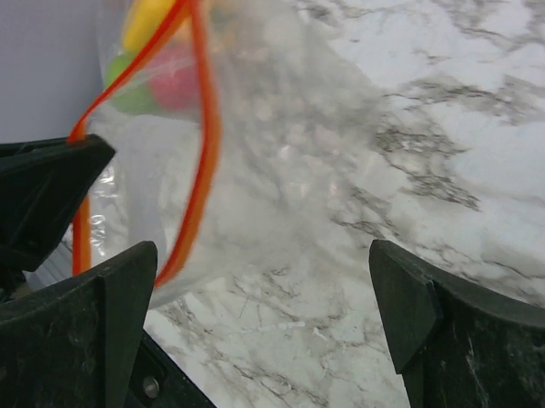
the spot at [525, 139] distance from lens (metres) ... 0.310
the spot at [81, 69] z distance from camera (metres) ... 0.573
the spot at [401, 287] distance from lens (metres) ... 0.111
